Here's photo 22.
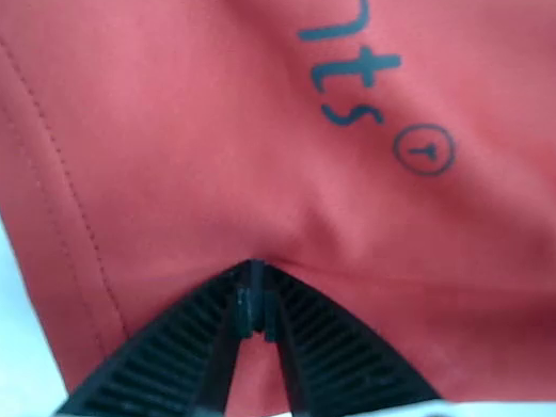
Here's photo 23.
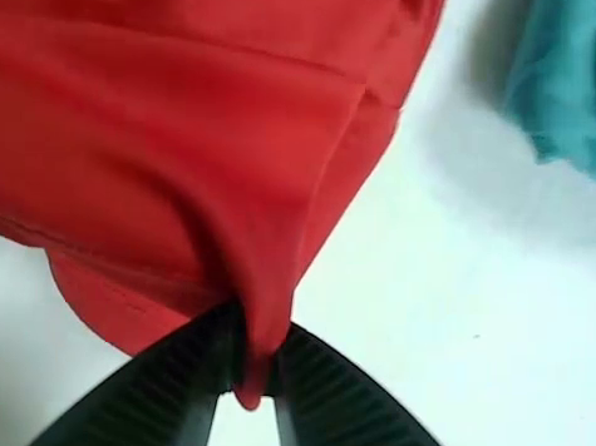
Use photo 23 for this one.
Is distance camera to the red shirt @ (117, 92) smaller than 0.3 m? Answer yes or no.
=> Yes.
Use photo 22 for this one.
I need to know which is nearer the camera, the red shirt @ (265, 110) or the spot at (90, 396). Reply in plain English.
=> It looks like the spot at (90, 396) is nearer.
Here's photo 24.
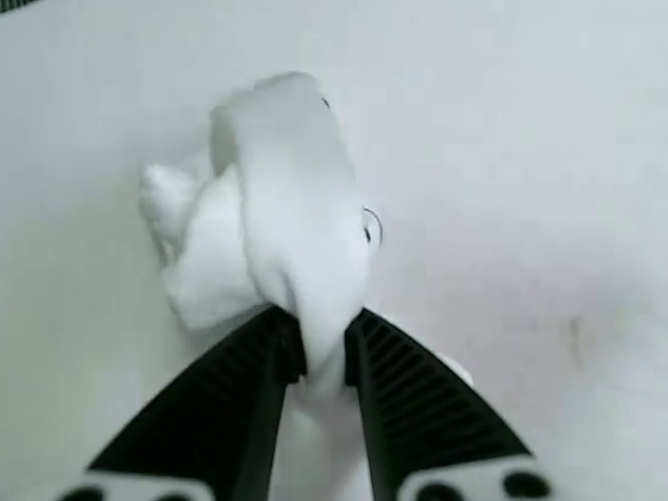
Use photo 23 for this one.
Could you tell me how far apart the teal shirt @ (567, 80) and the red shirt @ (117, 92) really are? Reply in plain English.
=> Close to 0.114 m.
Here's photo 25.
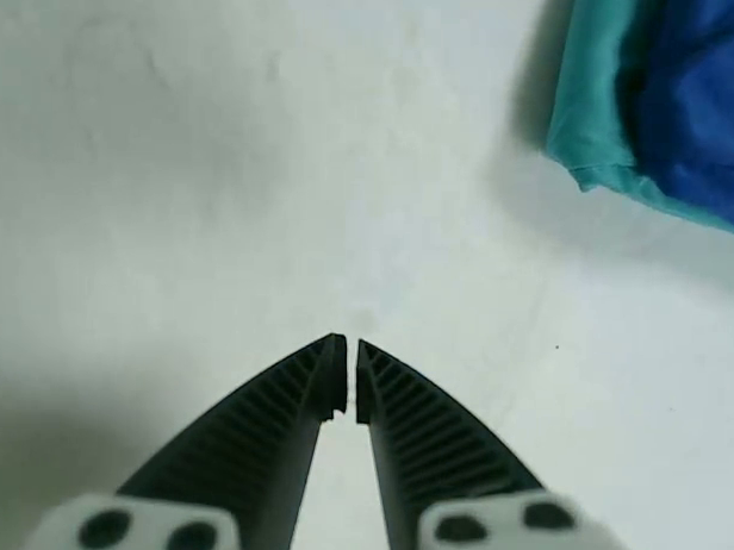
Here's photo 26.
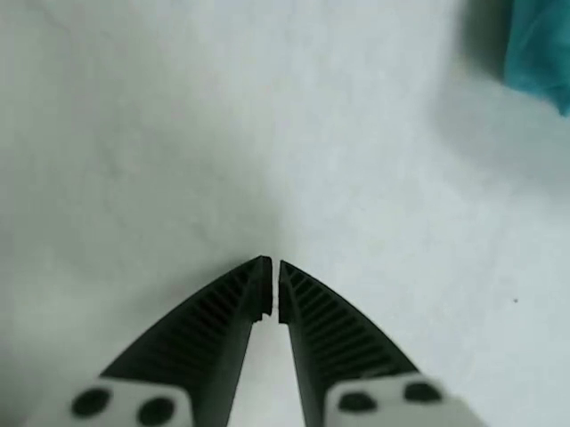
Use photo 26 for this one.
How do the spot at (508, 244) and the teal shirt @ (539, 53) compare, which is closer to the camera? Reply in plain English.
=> That would be the teal shirt @ (539, 53).
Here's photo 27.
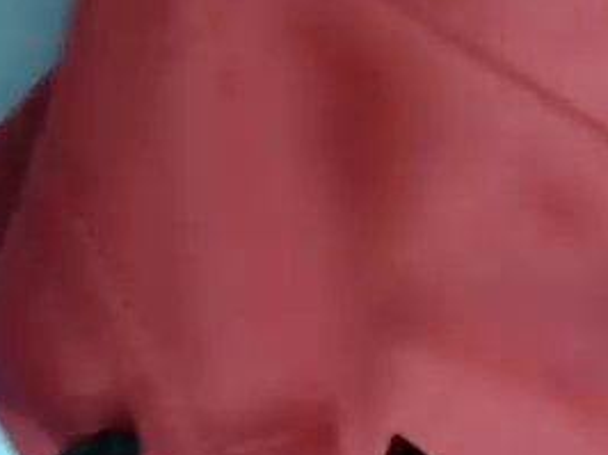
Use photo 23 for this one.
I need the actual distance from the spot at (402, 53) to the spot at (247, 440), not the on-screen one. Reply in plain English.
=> Somewhere around 0.127 m.
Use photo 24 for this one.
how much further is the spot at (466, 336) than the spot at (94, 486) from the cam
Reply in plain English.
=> Around 0.235 m deeper.
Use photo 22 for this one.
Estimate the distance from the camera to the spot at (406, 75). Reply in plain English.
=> Around 0.107 m.
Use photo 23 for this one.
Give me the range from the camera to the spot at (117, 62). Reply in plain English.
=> Depth: 0.149 m.
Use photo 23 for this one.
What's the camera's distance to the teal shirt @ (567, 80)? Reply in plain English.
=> Its depth is about 0.144 m.
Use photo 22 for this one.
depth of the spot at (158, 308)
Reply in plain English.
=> Close to 0.126 m.
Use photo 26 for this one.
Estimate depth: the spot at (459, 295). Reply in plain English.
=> That's 0.132 m.
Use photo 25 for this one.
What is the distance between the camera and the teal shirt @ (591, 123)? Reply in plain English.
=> About 0.160 m.
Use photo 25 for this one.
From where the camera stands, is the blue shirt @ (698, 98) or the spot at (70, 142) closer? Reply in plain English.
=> It looks like the blue shirt @ (698, 98) is nearer.
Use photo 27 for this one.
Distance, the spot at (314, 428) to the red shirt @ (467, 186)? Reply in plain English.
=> They're about 0.036 m apart.
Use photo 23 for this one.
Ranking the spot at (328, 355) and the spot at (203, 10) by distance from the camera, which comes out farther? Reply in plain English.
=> The more distant is the spot at (203, 10).
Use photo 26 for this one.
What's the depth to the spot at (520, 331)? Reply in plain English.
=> I'd estimate 0.136 m.
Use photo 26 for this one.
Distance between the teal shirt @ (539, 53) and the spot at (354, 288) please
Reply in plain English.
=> The distance is about 0.081 m.
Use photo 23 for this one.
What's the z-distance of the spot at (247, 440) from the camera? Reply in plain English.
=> It's 0.179 m away.
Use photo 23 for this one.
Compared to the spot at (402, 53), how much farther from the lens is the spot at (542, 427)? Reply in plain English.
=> 0.032 m more distance.
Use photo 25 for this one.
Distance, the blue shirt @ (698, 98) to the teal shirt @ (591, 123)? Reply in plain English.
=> 0.028 m or so.
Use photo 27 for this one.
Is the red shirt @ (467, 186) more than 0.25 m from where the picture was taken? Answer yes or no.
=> No.
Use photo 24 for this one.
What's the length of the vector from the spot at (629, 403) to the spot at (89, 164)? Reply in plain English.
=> About 0.363 m.
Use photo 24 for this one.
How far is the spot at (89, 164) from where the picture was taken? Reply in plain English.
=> 0.366 m.
